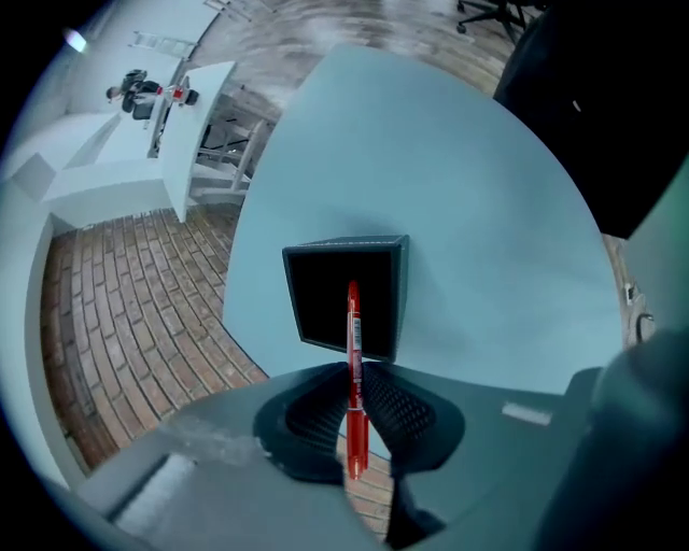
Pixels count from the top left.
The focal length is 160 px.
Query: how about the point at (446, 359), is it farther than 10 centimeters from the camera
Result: yes
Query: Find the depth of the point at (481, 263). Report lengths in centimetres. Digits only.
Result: 13.8
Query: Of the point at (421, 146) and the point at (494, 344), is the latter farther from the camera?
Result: yes
